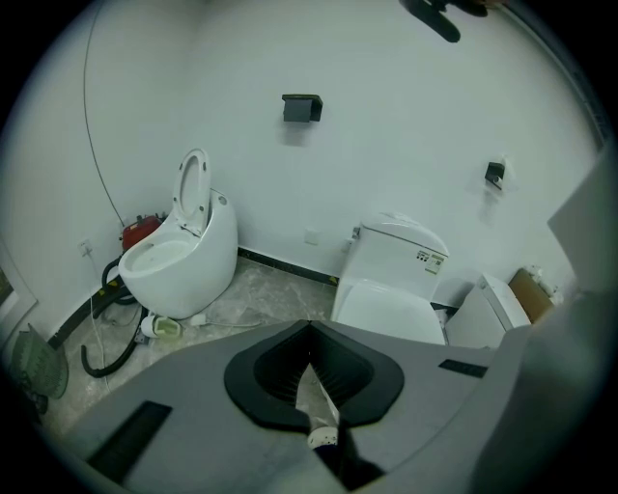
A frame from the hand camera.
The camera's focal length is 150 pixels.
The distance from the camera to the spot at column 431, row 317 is 0.391 m.
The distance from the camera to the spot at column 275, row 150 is 0.759 m.
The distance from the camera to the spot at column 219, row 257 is 0.711 m.
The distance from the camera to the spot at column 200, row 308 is 0.698 m.
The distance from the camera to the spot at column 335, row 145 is 0.671 m.
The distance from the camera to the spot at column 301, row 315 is 0.856 m.
